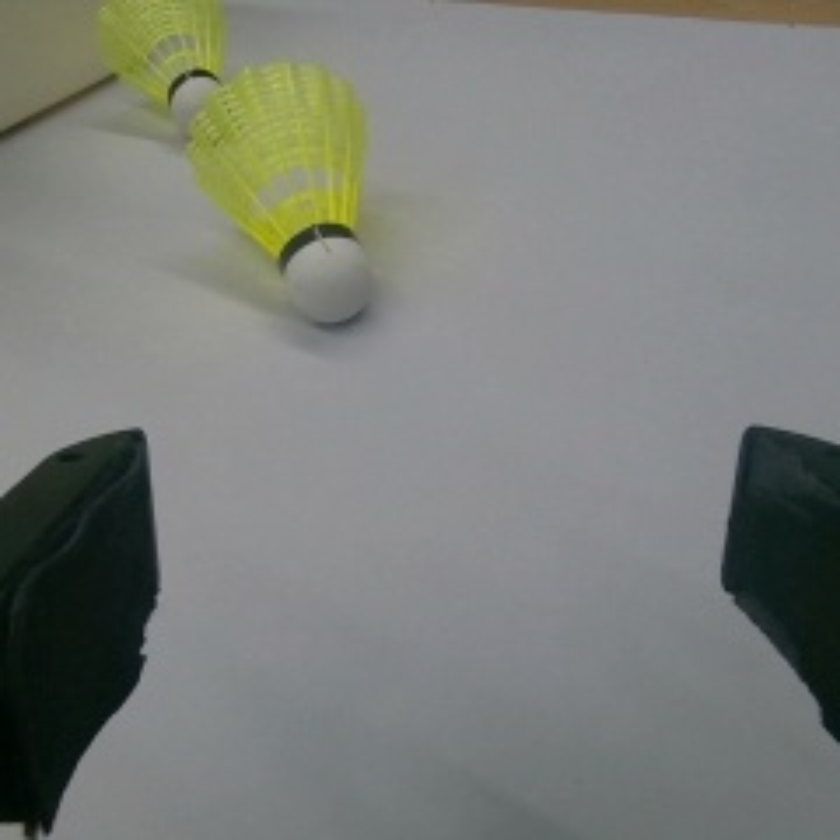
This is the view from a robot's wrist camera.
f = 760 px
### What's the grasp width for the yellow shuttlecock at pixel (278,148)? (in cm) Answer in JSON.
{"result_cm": 5.1}

